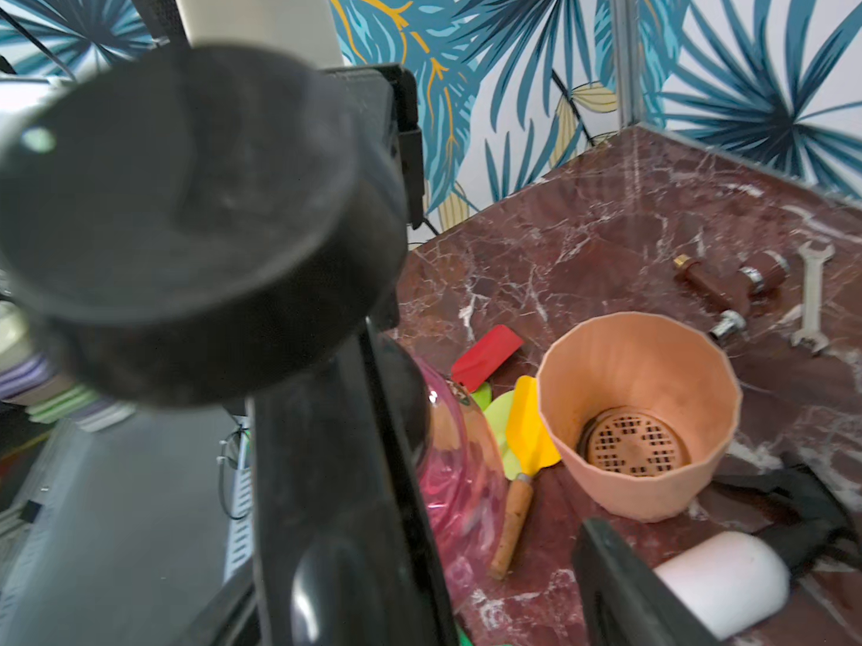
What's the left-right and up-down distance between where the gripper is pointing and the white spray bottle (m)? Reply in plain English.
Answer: Approximately 0.188 m to the right and 0.182 m down.
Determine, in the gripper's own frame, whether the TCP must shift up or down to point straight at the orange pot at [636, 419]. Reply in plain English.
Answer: For pointing at the orange pot at [636, 419], the required vertical shift in the gripper's frame is down.
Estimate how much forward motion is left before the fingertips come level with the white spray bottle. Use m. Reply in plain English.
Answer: The white spray bottle: 0.101 m.
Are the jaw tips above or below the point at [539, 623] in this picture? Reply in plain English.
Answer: In the picture, the jaw tips are above the point at [539, 623].
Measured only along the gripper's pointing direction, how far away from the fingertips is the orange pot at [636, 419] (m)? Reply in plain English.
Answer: I'd say 0.236 m.
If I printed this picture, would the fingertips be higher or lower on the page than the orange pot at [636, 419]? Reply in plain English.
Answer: In the picture, the fingertips appear lower than the orange pot at [636, 419].
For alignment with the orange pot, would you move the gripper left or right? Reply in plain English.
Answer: The orange pot? right.
